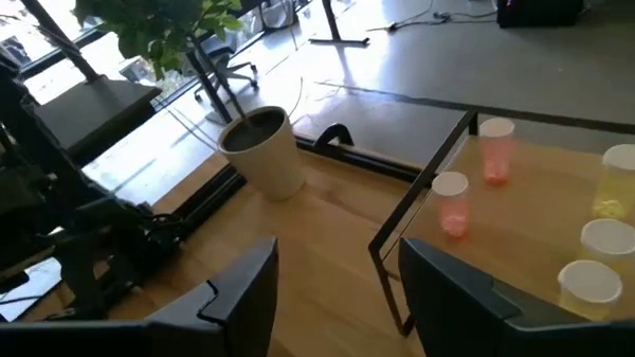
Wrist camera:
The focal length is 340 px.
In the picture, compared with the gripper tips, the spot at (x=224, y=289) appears lower.
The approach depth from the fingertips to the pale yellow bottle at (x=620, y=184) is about 14 cm.
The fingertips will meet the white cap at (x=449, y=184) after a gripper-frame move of 10 cm to the right, 4 cm down and 16 cm forward.
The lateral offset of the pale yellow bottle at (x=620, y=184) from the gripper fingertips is 21 cm to the right.
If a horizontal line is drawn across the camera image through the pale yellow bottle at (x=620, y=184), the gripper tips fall below it.
